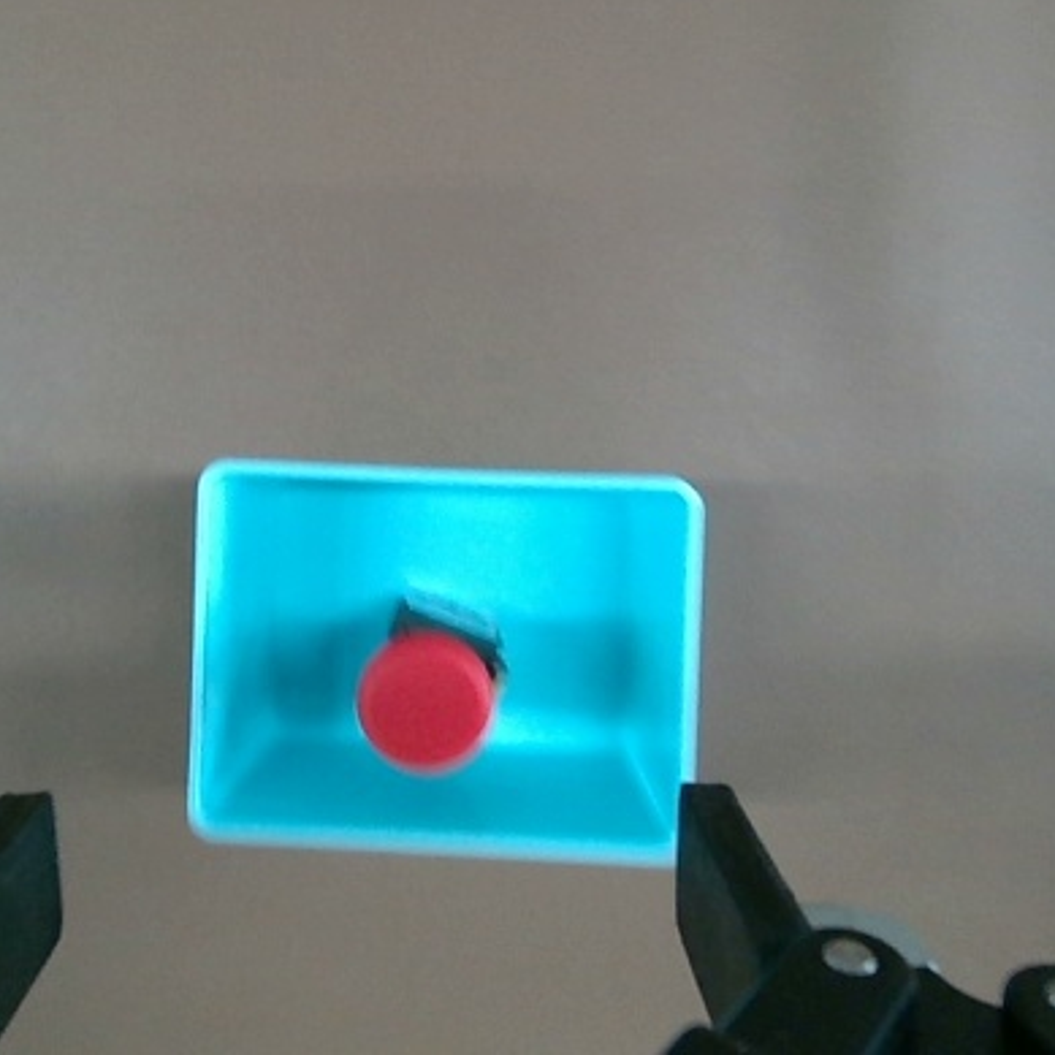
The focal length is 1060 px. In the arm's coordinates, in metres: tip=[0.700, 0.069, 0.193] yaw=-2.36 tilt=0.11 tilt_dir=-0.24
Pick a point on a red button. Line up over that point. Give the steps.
Red button: at (427, 690)
Where the gripper would land: (433, 637)
Error right in the picture ~ -0.002 m
Error up in the picture ~ -0.013 m
Picture right, in the arm's axes = (cos(yaw), sin(yaw)) = (cos(-2.36), sin(-2.36)) = (-0.710, -0.704)
Picture up, in the arm's axes = (-sin(yaw), cos(yaw)) = (0.704, -0.710)
Move = error right * picture right + error up * picture up = -0.002 * (-0.710, -0.704) + (-0.013) * (0.704, -0.710) = (-0.008, 0.011) m
Goal = tip + move = (0.700, 0.069) + (-0.008, 0.011) = (0.692, 0.080) m
Distance to move = sqrt((-0.008)**2 + 0.011**2) = 0.014 m
Lined up to begin with (within 0.02 m)? 0.014 < 0.02, so yes
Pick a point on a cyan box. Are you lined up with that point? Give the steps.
Cyan box: at (579, 565)
Where the gripper would land: (433, 637)
Error right in the picture ~ 0.047 m
Error up in the picture ~ 0.010 m
Picture right, in the arm's axes = (cos(yaw), sin(yaw)) = (cos(-2.36), sin(-2.36)) = (-0.710, -0.704)
Picture up, in the arm's axes = (-sin(yaw), cos(yaw)) = (0.704, -0.710)
Move = error right * picture right + error up * picture up = 0.047 * (-0.710, -0.704) + 0.010 * (0.704, -0.710) = (-0.026, -0.040) m
Goal = tip + move = (0.700, 0.069) + (-0.026, -0.040) = (0.674, 0.029) m
Distance to move = sqrt((-0.026)**2 + (-0.040)**2) = 0.048 m
Lined up (within 0.02 m)? 0.048 >= 0.02, so no
